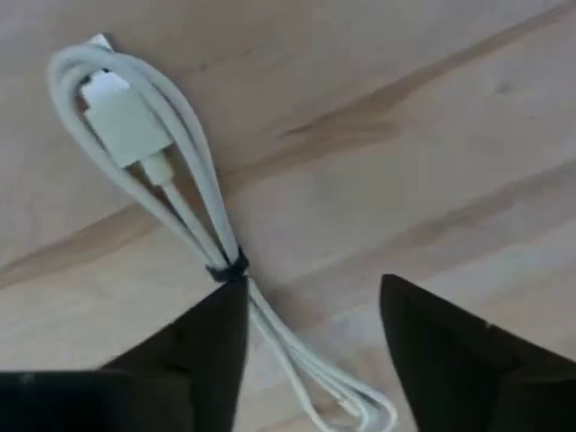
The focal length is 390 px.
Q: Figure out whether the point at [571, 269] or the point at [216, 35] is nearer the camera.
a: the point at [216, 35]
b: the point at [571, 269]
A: a
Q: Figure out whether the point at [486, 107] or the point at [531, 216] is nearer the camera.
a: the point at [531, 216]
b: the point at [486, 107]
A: b
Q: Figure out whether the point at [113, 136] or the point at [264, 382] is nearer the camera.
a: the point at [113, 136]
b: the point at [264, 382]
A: a
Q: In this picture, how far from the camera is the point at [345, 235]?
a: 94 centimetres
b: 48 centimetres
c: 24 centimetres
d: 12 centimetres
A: d
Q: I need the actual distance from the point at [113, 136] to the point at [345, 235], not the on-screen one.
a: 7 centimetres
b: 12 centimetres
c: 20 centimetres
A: a
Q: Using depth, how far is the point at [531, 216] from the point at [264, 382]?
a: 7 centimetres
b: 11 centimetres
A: b
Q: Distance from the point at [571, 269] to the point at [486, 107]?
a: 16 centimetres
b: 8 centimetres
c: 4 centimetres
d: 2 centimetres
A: b
